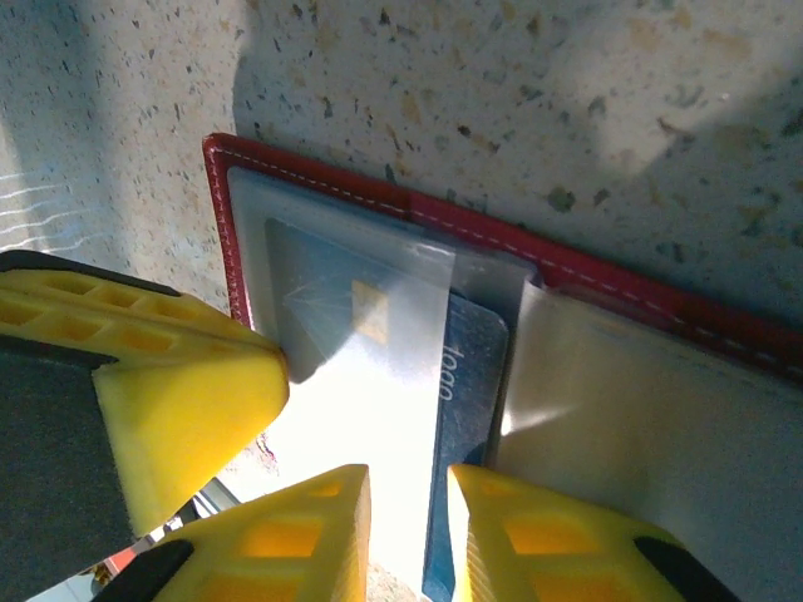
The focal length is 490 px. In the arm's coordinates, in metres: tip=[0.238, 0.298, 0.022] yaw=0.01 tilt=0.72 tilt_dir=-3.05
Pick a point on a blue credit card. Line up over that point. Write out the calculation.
Blue credit card: pixel (473, 376)
Spot straight below the gripper: (434, 466)
Gap right in the image ≈ 0.008 m
Gap up in the image ≈ 0.026 m
Image right, in the arm's axes = (cos(yaw), sin(yaw)) = (cos(0.01), sin(0.01)) = (1.000, 0.010)
Image up, in the arm's axes = (-sin(yaw), cos(yaw)) = (-0.010, 1.000)
Move = gap right × image right + gap up × image up = 0.008 × (1.000, 0.010) + 0.026 × (-0.010, 1.000) = (0.008, 0.026) m
New position = tip + move = (0.238, 0.298) + (0.008, 0.026) = (0.246, 0.324) m
Length of the move = √(0.008² + 0.026²) = 0.027 m
Lined up to begin with (within 0.02 m)? 0.027 ≥ 0.02, so no
